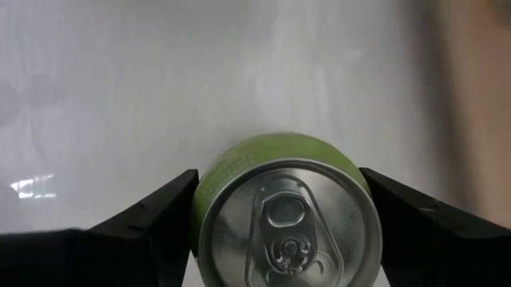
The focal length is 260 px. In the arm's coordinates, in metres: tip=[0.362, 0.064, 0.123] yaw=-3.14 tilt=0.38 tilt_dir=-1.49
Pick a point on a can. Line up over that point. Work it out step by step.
Can: pixel (286, 229)
Where the gripper would land: (281, 188)
Error right in the picture: about 0.000 m
Error up in the picture: about -0.009 m
Picture right, in the arm's axes = (cos(yaw), sin(yaw)) = (cos(-3.14), sin(-3.14)) = (-1.000, -0.002)
Picture up, in the arm's axes = (-sin(yaw), cos(yaw)) = (0.002, -1.000)
Move = error right * picture right + error up * picture up = 0.000 * (-1.000, -0.002) + (-0.009) * (0.002, -1.000) = (0.000, 0.009) m
Target = tip + move = (0.362, 0.064) + (0.000, 0.009) = (0.362, 0.073) m
Length of the move = sqrt(0.000^2 + 0.009^2) = 0.009 m
Lined up before the move (within 0.02 m)? 0.009 < 0.02, so yes
